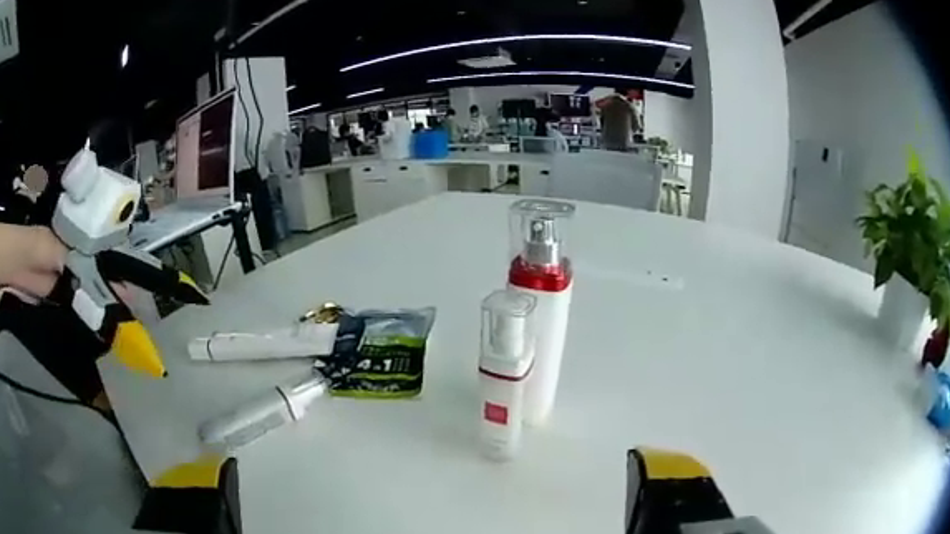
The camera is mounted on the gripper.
What width must the gripper clear to close on the shorter bottle seen at (x=506, y=349)? A rough figure will do. Tell me briefly.
Answer:
The real width of the shorter bottle seen at (x=506, y=349) is roughly 3 cm.
